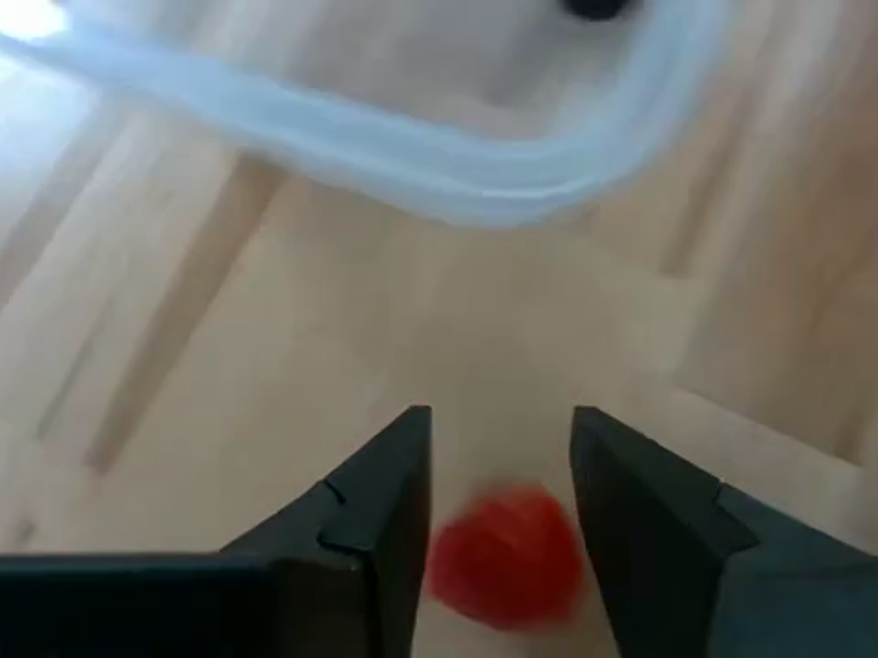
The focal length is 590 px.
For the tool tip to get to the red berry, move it 0.2 cm left, 2.0 cm down and 1.0 cm back.
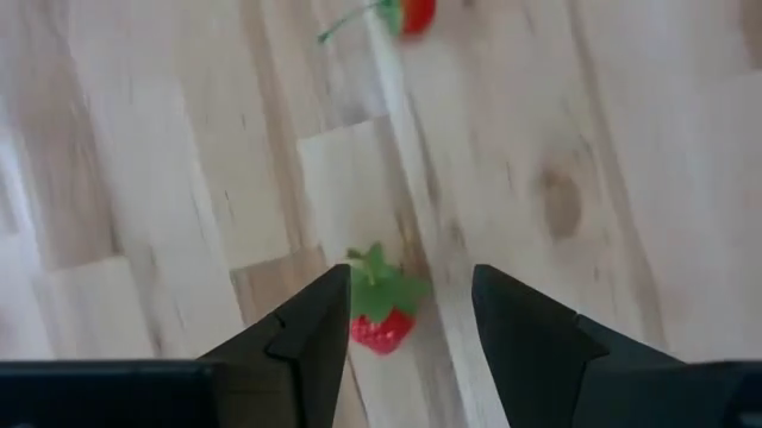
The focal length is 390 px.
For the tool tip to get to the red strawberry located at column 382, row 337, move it 1.1 cm left, 4.5 cm down and 3.6 cm forward.
